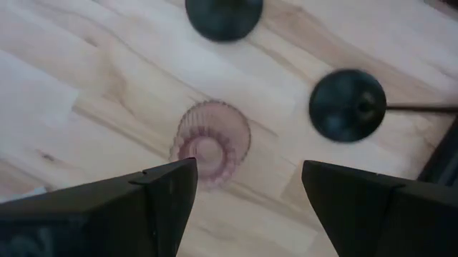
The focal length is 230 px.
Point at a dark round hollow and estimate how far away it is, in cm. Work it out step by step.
Position in the image: (347, 104)
Endpoints: (309, 106), (386, 106)
Span in the image = 386 − 309 = 77 px
Actual span ≈ 6.5 cm
Distance from the camera = focal length × actual span ÷ span in the image = 230 × 6.5 ÷ 77 = 19.4 cm
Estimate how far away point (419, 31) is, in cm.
20.6
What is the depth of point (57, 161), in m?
0.22
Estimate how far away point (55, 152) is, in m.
0.22
